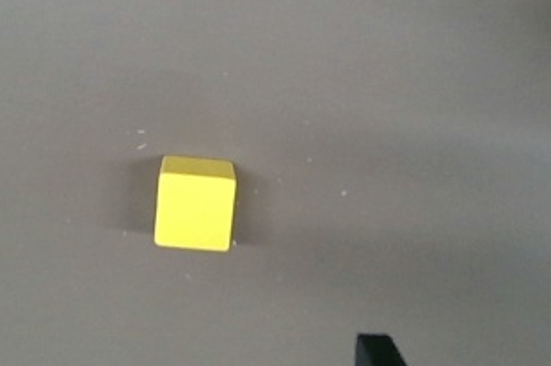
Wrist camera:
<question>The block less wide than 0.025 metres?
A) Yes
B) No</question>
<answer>B)</answer>
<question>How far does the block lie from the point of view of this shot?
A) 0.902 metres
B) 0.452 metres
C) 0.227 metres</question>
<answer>B)</answer>
